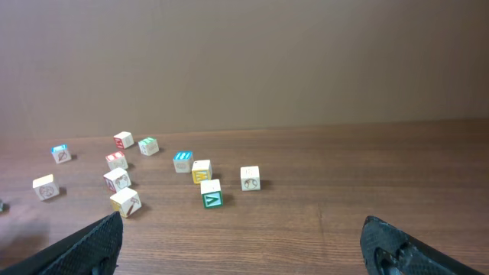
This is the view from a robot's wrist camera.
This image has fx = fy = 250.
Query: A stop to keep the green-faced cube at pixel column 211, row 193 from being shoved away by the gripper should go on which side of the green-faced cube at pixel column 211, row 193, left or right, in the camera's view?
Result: Left.
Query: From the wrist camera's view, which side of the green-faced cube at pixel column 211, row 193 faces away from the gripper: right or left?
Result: Left.
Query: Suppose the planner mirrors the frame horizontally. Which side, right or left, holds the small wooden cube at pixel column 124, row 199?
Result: Right.
